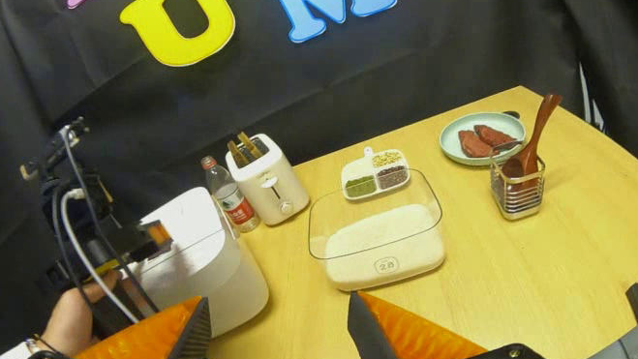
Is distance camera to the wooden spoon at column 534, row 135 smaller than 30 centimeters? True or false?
false
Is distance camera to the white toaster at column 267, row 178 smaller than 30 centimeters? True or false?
false
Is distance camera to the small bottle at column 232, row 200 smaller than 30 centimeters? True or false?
false
